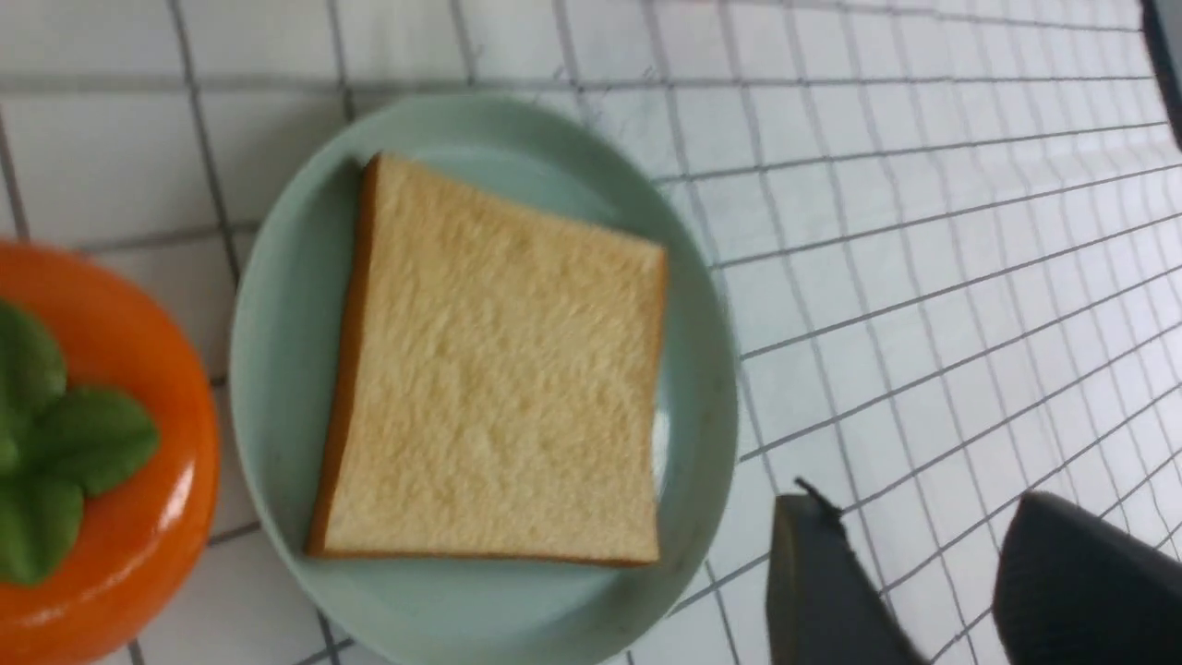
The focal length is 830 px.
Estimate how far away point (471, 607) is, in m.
0.258
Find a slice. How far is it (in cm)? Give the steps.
Position in the image: (490, 446)
Endpoints: (481, 557), (492, 196)
Size in the image = sqrt((492 - 481)^2 + (557 - 196)^2) = 361 px
Real size ≈ 10.8 cm
Depth = focal length * real size / size in the image = 830 * 10.8 / 361 = 24.8 cm
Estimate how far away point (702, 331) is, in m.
0.323
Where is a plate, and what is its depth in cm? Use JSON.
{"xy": [437, 610], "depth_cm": 25.2}
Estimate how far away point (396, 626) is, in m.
0.243
